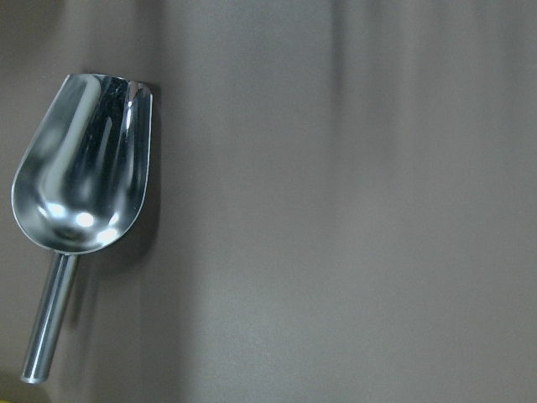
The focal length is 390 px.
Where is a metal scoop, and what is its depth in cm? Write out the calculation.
Location: (85, 185)
Opposite edges: (11, 195), (108, 245)
Size in pixels = √((108 - 11)² + (245 - 195)²) = 109 px
Physical size ≈ 7.7 cm
Distance from the camera = focal length × physical size / size in pixels = 390 × 7.7 / 109 = 27.6 cm
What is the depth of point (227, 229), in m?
0.33
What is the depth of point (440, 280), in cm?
33.3
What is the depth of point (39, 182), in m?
0.29
